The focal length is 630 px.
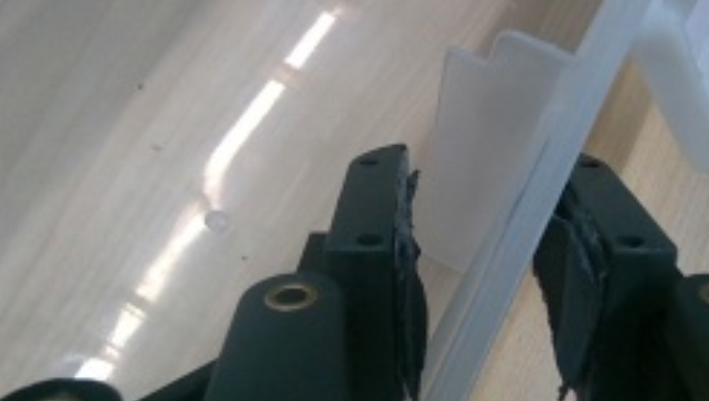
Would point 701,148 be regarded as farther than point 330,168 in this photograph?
No

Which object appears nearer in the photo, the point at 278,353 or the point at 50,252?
the point at 278,353

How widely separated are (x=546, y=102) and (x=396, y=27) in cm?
13.5

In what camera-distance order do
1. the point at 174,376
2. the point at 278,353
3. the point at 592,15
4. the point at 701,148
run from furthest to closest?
the point at 592,15, the point at 174,376, the point at 701,148, the point at 278,353

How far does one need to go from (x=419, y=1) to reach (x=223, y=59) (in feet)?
0.22

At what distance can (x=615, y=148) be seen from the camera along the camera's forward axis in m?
0.19

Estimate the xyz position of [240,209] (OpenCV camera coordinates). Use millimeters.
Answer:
(-32, 3, 185)

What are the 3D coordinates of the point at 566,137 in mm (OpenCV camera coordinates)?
(27, -8, 77)

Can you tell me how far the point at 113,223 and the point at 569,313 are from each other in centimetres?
14.2

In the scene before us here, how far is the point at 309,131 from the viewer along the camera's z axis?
0.20 meters

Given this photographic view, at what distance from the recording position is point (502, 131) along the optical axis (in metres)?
0.09

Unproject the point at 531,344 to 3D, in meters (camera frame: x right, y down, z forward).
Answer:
(0.049, 0.039, 0.166)

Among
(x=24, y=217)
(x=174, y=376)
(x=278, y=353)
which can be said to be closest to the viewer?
(x=278, y=353)

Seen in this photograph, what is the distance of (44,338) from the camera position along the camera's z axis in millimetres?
174

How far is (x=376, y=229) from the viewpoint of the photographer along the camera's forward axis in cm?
7.8

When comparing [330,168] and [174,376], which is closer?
[174,376]

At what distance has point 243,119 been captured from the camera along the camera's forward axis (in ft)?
0.65

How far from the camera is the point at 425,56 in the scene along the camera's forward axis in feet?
0.67

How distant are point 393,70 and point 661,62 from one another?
0.345 ft

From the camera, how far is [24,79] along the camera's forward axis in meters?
0.21

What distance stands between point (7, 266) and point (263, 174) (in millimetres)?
73

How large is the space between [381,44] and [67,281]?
0.12 meters

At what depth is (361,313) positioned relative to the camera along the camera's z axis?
0.08 metres
